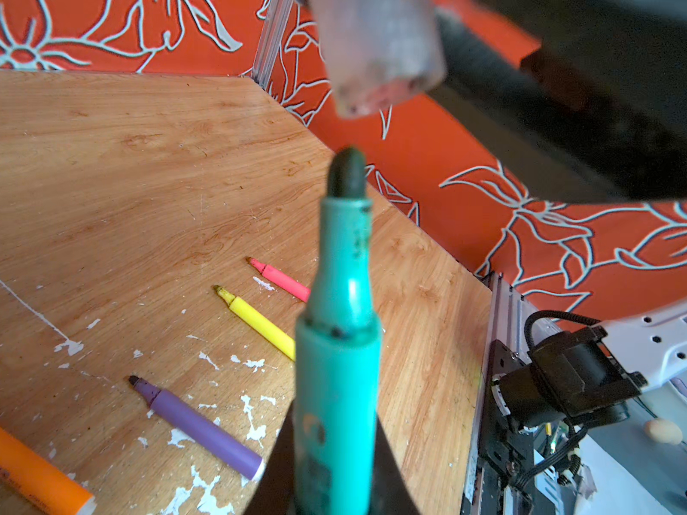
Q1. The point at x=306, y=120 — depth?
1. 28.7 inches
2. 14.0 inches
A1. 1

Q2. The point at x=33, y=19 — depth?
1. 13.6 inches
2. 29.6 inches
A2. 1

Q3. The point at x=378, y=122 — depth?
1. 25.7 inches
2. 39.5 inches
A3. 1

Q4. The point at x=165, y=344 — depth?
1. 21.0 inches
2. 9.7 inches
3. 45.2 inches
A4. 2

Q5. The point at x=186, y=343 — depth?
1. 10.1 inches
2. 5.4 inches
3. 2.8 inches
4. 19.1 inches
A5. 1

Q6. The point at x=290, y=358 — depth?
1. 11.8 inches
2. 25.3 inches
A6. 1

